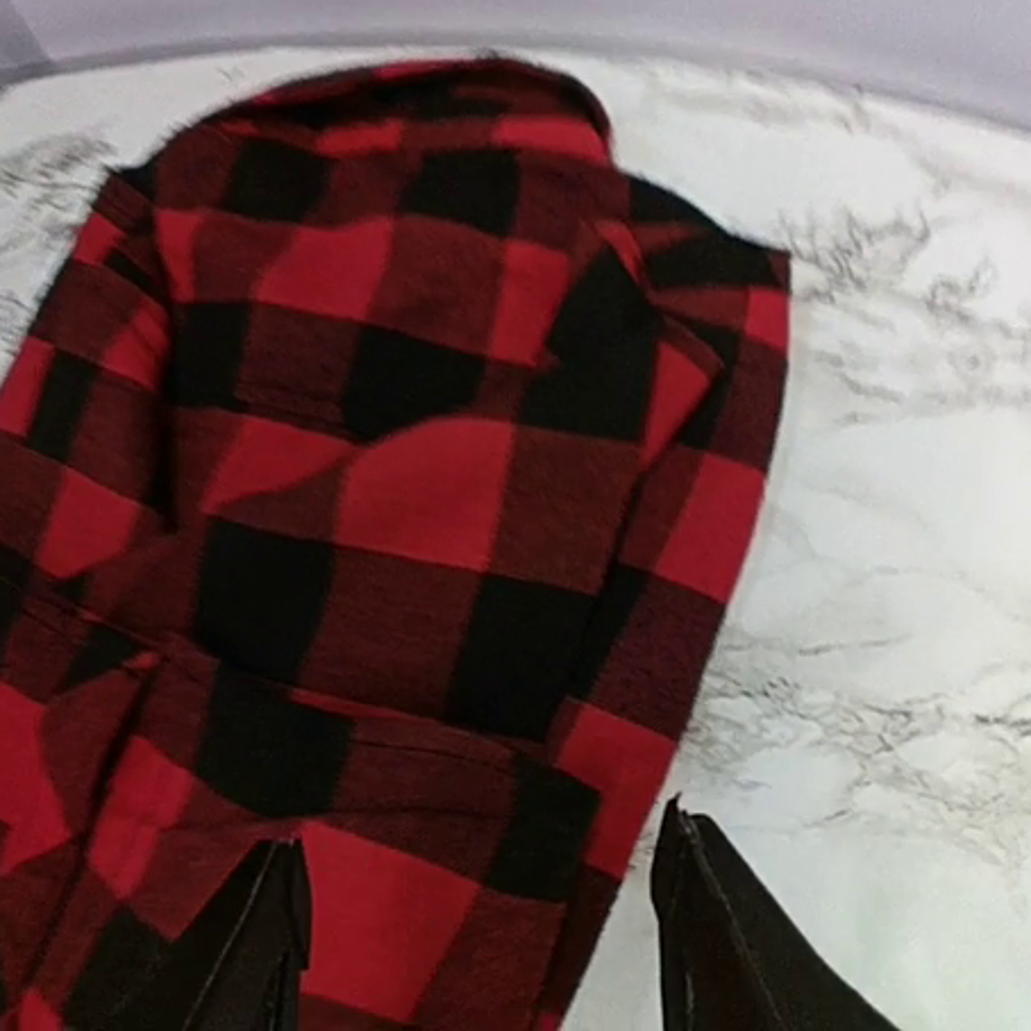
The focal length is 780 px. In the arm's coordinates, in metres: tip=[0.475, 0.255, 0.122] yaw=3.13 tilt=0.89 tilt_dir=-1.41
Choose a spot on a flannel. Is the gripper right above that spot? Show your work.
Flannel: pixel (348, 530)
Spot straight below the gripper: (521, 851)
Gap right in the picture ≈ -0.042 m
Gap up in the picture ≈ 0.079 m
Picture right, in the arm's axes = (cos(yaw), sin(yaw)) = (cos(3.13), sin(3.13)) = (-1.000, 0.012)
Picture up, in the arm's axes = (-sin(yaw), cos(yaw)) = (-0.012, -1.000)
Move = gap right * picture right + gap up * picture up = -0.042 * (-1.000, 0.012) + 0.079 * (-0.012, -1.000) = (0.041, -0.080) m
New position = tip + move = (0.475, 0.255) + (0.041, -0.080) = (0.516, 0.175) m
Distance to move = sqrt(0.041^2 + (-0.080)^2) = 0.090 m
Lined up (within 0.02 m)? 0.090 >= 0.02, so no
